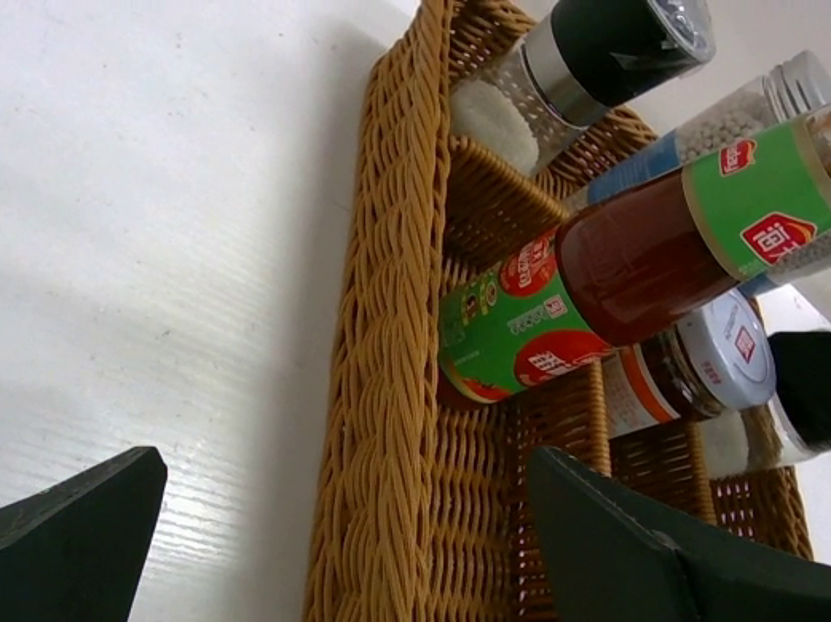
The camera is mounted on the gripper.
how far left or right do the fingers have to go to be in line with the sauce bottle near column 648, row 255 0.096 m to the right
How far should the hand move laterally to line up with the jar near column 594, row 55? 0.097 m to the right
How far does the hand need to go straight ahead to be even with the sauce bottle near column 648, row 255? about 0.076 m
